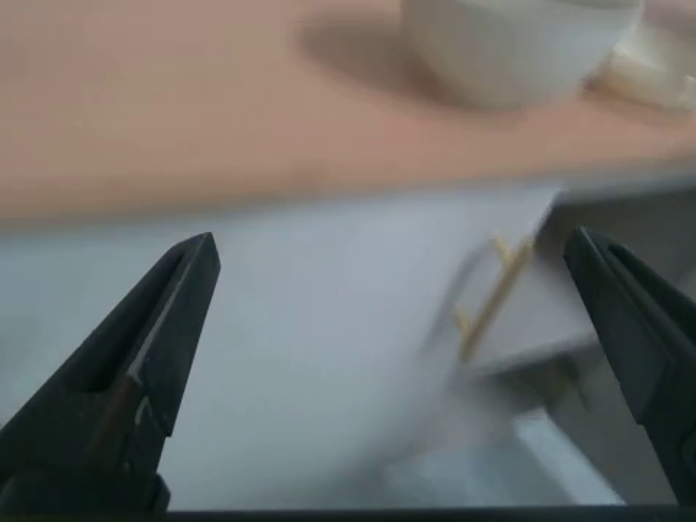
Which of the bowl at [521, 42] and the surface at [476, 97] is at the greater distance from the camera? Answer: That's the surface at [476, 97].
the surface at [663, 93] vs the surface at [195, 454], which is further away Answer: Looks like the surface at [195, 454].
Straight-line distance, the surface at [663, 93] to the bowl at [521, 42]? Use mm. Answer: Best guess: 185 mm.
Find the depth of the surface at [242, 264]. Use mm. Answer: Roughly 251 mm.
